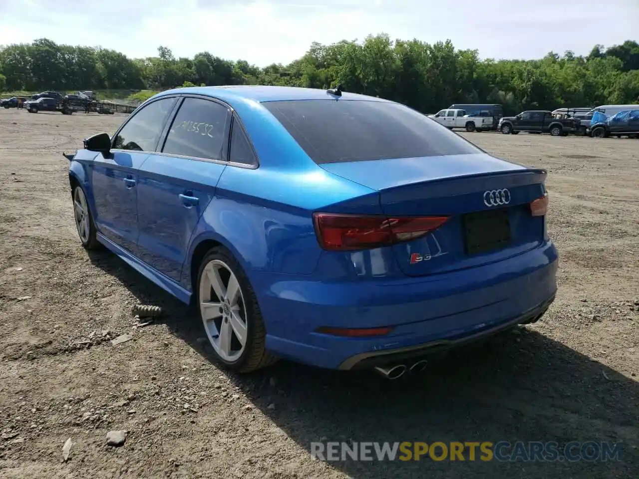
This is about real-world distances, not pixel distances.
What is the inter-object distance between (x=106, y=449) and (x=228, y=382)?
76 centimetres

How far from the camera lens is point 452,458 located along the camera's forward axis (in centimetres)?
243

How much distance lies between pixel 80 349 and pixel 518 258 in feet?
9.03

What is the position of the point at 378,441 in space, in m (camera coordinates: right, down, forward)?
(0.28, 0.96, 2.55)

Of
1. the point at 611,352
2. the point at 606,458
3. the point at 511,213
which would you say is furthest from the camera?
the point at 611,352

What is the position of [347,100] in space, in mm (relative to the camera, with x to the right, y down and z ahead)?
(189, -946, 3672)

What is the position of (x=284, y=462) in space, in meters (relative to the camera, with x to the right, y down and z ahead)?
(-0.16, 1.00, 2.42)

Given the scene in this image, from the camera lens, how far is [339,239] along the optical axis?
7.95 feet

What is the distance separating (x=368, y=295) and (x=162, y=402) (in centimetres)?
133

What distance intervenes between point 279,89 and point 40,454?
8.59 ft

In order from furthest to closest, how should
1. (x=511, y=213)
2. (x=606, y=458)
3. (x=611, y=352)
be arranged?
(x=611, y=352) → (x=511, y=213) → (x=606, y=458)

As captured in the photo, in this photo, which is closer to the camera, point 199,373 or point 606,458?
point 606,458

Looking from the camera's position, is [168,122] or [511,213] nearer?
[511,213]

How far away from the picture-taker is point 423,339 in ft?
8.12

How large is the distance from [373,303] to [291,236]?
0.51 m

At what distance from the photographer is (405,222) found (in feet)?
7.94

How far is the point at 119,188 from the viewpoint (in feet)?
14.5

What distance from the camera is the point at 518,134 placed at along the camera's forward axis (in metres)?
37.4

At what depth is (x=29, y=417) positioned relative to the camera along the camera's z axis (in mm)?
2770

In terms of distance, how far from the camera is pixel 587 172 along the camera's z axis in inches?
509

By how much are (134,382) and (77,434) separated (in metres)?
0.49

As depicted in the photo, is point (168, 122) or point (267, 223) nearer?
point (267, 223)

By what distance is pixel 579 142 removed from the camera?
87.9 feet
